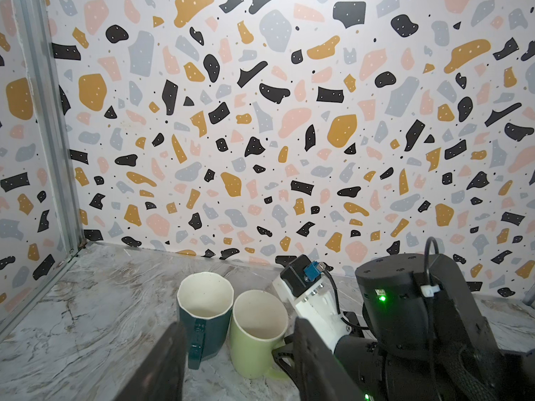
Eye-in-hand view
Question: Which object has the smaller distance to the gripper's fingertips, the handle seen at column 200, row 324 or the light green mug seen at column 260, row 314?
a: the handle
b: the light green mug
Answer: a: the handle

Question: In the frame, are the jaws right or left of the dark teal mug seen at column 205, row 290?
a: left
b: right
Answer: b: right

